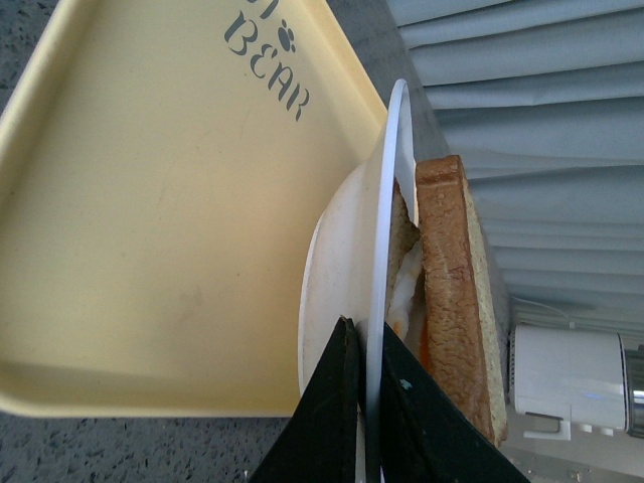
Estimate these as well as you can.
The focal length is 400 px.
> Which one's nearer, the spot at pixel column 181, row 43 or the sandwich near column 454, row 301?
The sandwich near column 454, row 301.
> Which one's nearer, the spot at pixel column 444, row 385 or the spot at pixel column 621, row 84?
The spot at pixel column 444, row 385.
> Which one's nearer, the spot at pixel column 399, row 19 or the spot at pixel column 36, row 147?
The spot at pixel column 36, row 147.
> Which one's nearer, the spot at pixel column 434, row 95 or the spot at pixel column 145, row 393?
The spot at pixel column 145, row 393.
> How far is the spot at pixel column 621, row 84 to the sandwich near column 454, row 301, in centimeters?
41.3 centimetres.
